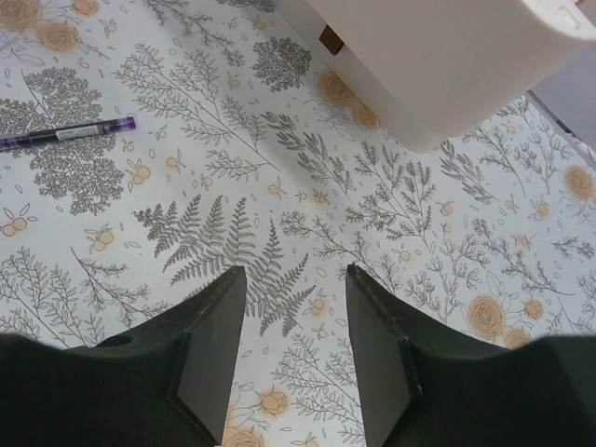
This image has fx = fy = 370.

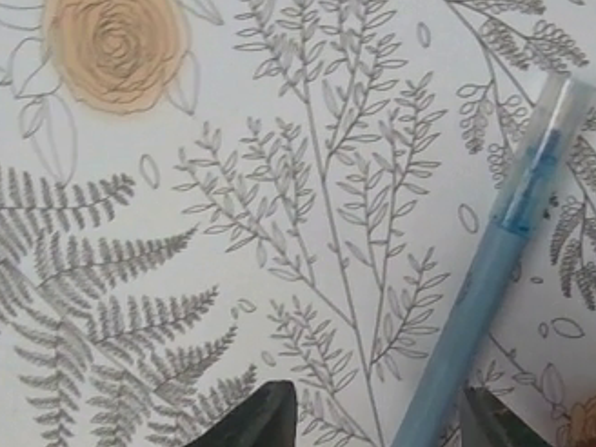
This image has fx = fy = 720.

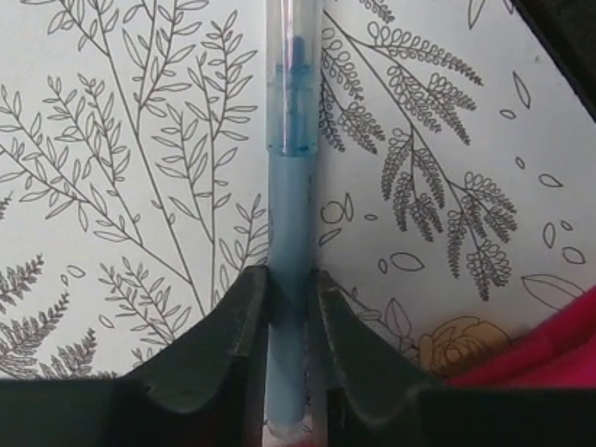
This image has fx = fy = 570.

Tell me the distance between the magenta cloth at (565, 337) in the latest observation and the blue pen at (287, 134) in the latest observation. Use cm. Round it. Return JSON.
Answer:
{"estimate_cm": 8}
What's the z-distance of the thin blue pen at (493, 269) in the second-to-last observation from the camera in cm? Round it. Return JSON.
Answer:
{"estimate_cm": 18}
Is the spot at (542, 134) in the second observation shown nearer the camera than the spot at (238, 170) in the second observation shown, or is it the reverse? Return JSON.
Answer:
{"estimate": "spot at (542, 134) in the second observation shown"}
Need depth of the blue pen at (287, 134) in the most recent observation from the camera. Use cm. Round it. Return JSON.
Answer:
{"estimate_cm": 13}
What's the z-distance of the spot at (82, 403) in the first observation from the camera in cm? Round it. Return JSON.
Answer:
{"estimate_cm": 4}
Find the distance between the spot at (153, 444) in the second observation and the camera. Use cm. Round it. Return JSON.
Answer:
{"estimate_cm": 23}
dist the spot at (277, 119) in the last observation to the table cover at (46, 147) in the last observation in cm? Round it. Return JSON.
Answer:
{"estimate_cm": 6}
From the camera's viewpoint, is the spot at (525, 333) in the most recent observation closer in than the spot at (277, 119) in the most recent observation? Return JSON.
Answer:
{"estimate": false}
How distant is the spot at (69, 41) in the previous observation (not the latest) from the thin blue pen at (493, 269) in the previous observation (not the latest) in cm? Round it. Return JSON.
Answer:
{"estimate_cm": 13}
